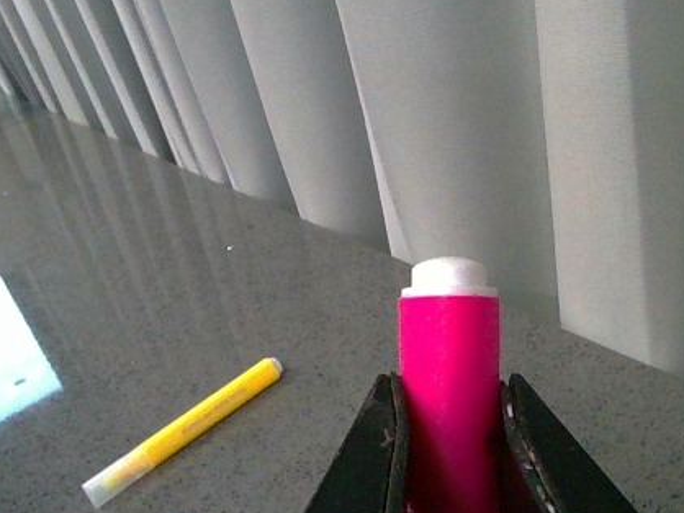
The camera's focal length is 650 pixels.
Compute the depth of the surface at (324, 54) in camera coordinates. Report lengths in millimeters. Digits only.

515

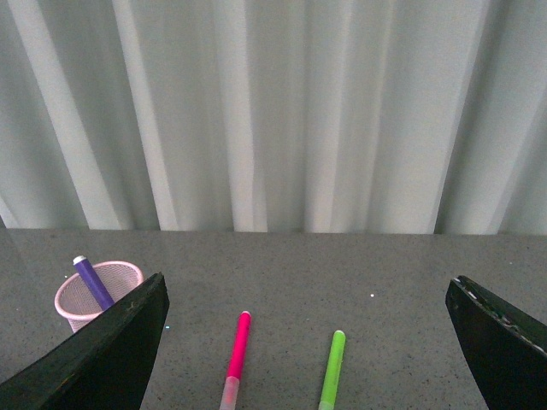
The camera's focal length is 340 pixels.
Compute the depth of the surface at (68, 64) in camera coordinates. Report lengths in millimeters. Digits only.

519

